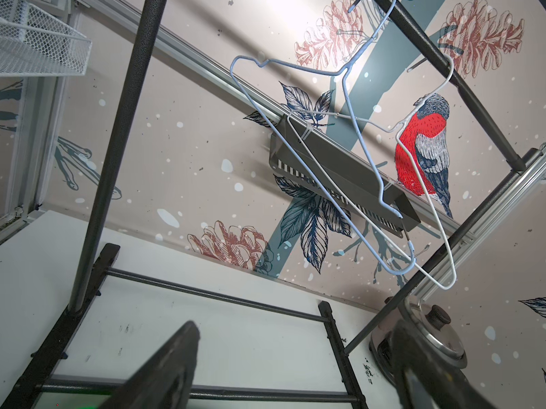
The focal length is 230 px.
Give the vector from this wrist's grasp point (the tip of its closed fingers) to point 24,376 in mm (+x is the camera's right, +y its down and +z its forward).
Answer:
(-310, 149, 218)

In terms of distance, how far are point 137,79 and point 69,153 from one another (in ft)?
1.35

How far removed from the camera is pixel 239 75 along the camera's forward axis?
50.5cm

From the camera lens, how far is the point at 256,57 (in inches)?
19.44

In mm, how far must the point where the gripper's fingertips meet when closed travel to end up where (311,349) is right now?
574

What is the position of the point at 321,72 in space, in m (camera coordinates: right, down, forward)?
(0.114, -0.287, 0.520)

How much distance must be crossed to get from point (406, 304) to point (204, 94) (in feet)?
2.36

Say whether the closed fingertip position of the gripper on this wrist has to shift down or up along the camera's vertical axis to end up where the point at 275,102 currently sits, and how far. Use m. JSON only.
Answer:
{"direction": "up", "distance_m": 0.258}

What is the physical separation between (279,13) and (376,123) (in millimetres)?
333

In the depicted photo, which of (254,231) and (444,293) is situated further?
(444,293)

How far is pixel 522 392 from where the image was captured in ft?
1.79

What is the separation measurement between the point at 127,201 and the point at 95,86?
9.51 inches

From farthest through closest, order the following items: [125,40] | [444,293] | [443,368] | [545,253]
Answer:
[444,293], [545,253], [125,40], [443,368]

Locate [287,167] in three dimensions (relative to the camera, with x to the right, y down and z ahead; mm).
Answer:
(30, -69, 449)

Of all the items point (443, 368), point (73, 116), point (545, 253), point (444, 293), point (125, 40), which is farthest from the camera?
point (444, 293)

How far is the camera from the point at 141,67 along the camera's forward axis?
0.25 m

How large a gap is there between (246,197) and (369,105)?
0.40 metres

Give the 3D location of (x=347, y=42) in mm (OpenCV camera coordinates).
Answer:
(169, -344, 501)

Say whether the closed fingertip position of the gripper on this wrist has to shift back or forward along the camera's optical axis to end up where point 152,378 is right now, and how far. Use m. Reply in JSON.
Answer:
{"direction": "back", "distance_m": 0.025}

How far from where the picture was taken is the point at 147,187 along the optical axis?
1.948 ft

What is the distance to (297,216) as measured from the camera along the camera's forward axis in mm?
688

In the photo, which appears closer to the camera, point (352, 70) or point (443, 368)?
point (443, 368)

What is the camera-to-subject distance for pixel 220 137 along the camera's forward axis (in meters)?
0.56

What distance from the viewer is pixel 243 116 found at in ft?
1.79

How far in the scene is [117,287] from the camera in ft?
1.56

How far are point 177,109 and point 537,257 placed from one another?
3.387 ft

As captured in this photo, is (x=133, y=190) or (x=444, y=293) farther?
(x=444, y=293)
